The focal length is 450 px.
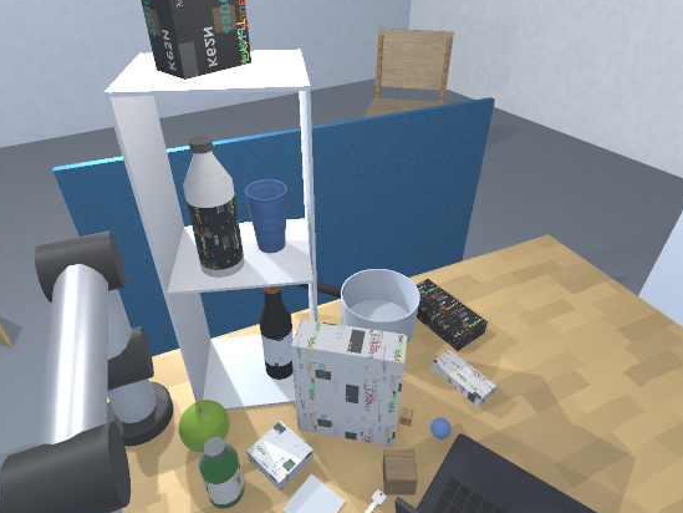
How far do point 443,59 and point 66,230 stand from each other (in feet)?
7.399

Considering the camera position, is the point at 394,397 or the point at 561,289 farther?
the point at 561,289

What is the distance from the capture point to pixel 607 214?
2561mm

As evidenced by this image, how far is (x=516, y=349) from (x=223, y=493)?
0.645 meters

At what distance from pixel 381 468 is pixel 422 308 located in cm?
36.9

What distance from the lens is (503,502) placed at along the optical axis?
0.718m

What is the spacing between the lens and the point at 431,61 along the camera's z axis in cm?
255.4

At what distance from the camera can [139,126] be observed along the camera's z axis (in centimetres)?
59.7

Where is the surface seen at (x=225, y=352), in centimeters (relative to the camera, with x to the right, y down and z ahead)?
(-24.3, 20.3, 96.2)

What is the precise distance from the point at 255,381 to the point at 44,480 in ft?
1.583

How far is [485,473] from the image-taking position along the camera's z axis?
2.474 feet

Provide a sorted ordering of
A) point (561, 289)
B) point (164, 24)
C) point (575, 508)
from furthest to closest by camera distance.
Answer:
1. point (561, 289)
2. point (575, 508)
3. point (164, 24)

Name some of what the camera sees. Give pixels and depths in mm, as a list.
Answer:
- bottle (213, 212): 632 mm
- box (280, 455): 761 mm
- cube (399, 472): 717 mm

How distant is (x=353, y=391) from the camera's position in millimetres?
730

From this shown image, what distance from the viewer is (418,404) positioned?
87.2 cm

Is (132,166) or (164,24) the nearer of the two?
(164,24)

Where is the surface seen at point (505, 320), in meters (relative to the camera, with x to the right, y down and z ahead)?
(0.379, 0.148, 1.049)

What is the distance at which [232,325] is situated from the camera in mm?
1466
